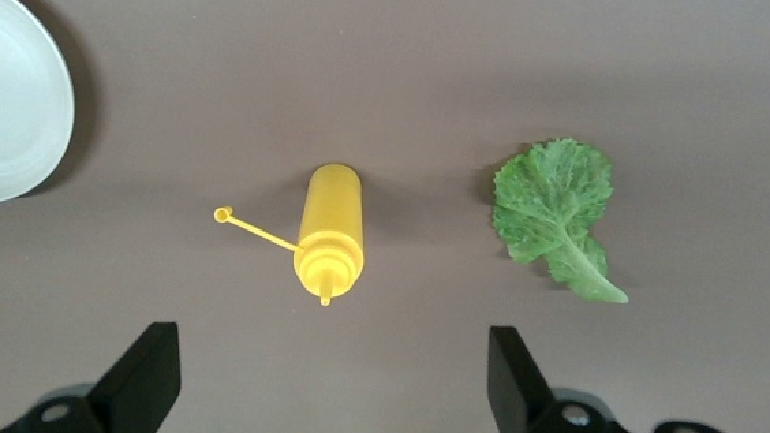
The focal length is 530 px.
Query: Still short of the lettuce leaf after the jaws advance 60 cm straight ahead? Write 1 for yes and 0 for no.
Result: 0
Query: The lettuce leaf is to the right of the end effector, true? Write 1 for yes and 0 for no.
Result: 1
